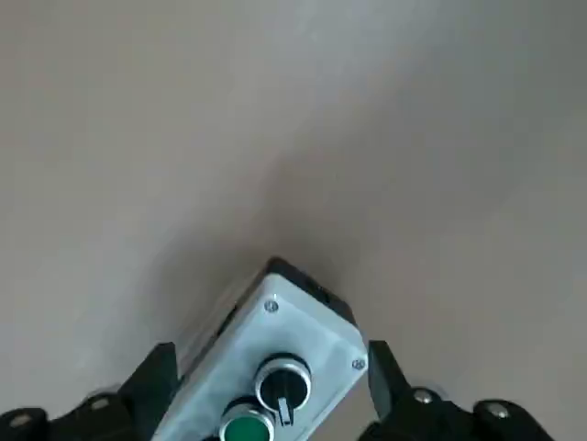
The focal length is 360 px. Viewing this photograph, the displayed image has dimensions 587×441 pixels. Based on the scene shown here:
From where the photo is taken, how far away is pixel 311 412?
0.19 metres

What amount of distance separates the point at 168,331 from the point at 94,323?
0.05 m

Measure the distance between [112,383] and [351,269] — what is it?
0.20 meters

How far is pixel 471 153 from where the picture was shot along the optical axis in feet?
0.76

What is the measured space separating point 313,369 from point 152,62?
0.20 m

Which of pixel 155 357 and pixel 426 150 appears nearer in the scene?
pixel 155 357

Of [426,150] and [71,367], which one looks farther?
[71,367]

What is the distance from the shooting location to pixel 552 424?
27.4 cm

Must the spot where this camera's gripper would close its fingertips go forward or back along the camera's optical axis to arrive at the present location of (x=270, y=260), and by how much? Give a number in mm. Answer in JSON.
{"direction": "forward", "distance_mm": 88}

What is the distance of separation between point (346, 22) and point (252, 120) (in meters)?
0.08

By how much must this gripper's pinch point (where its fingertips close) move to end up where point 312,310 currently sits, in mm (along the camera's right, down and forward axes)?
(18, -8, 33)

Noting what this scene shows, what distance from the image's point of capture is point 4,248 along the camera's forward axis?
0.24 m

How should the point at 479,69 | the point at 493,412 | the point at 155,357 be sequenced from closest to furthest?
1. the point at 493,412
2. the point at 155,357
3. the point at 479,69

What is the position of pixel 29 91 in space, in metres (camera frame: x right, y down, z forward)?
(-0.167, -0.082, 0.222)

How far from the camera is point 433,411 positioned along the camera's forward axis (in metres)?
0.09

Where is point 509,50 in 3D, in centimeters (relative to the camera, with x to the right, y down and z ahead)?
(13.4, -10.7, 22.0)

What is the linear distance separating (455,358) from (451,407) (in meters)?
0.18

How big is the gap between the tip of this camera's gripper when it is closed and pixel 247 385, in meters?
0.05

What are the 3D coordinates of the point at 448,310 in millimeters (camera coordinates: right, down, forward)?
(111, 64, 254)

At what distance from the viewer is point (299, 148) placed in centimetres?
23.0

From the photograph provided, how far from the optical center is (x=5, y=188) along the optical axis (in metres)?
0.23

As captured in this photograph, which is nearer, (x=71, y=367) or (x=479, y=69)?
(x=479, y=69)

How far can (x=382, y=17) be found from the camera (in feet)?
0.71

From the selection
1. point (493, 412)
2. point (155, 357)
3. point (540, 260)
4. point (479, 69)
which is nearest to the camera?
point (493, 412)

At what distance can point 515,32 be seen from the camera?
21.8 cm

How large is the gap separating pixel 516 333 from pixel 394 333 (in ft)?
0.30

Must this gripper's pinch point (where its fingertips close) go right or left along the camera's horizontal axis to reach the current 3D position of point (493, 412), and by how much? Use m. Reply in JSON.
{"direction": "right", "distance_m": 0.059}
